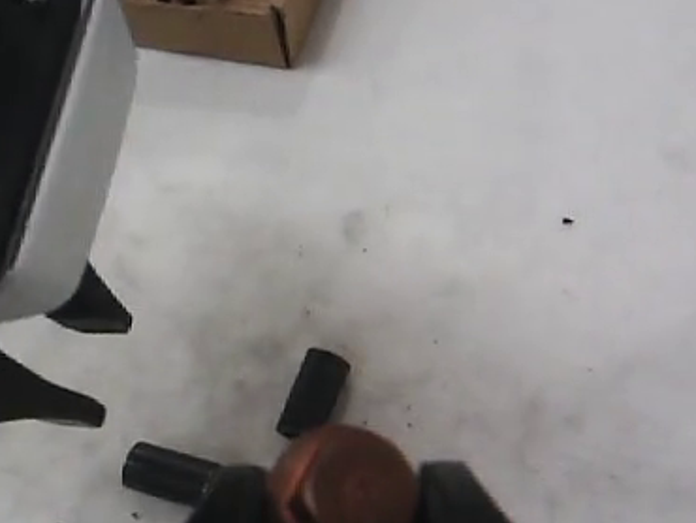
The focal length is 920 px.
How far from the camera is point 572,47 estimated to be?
0.410 metres

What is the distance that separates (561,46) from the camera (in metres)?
0.411

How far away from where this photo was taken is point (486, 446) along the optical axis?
0.337 m

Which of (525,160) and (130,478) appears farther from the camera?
(525,160)

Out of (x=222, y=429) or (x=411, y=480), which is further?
(x=222, y=429)

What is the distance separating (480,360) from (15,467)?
184mm

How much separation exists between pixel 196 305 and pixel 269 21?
0.125 m

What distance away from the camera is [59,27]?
164mm

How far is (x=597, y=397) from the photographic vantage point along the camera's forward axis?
340 mm

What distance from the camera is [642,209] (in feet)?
1.217

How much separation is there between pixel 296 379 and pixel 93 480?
0.286 ft

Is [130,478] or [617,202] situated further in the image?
[617,202]

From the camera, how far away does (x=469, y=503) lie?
0.103 metres

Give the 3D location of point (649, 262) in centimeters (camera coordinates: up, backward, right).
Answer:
(0.0, -36.1, 11.7)

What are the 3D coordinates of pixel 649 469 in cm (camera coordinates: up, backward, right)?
(-7.3, -32.6, 10.6)

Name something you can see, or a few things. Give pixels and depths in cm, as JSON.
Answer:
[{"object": "cardboard box", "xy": [215, 23], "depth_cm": 40.8}, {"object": "bolt", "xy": [341, 510], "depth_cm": 10.5}]

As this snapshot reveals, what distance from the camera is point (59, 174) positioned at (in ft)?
0.522

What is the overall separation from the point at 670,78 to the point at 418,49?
10.9 cm
